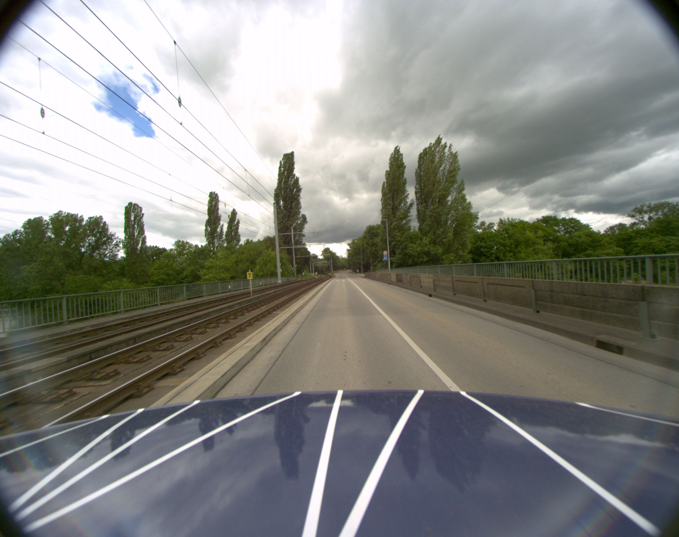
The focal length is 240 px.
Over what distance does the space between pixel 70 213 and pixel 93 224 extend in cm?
762

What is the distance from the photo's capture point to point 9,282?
202 feet

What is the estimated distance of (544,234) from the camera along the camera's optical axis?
52.3 meters

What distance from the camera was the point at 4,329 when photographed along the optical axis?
22.0ft

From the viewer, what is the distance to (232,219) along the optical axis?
71.6 metres

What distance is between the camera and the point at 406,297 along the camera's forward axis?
1236 cm

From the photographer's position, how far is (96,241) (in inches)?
2529

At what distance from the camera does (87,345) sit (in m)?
6.72

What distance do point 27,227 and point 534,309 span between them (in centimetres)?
10467

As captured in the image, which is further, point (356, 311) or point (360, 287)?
point (360, 287)

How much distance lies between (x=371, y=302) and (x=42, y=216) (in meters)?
85.9

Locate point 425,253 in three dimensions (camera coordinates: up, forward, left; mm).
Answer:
(3273, 44926, -16000)

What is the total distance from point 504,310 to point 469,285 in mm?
1873

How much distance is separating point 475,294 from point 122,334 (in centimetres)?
1199

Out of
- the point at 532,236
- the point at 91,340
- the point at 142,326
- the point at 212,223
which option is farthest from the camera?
the point at 212,223

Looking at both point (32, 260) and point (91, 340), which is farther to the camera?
point (32, 260)

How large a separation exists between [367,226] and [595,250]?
172 feet

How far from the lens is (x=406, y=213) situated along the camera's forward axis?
4909 cm

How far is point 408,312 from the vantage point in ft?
27.4

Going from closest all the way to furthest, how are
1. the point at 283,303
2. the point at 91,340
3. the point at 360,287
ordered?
the point at 91,340 < the point at 283,303 < the point at 360,287

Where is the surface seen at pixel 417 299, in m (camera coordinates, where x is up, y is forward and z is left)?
(-1.36, 11.55, -3.71)

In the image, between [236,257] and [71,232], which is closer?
[236,257]

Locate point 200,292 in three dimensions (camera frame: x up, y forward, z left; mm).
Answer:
(-1414, 16080, 9438)
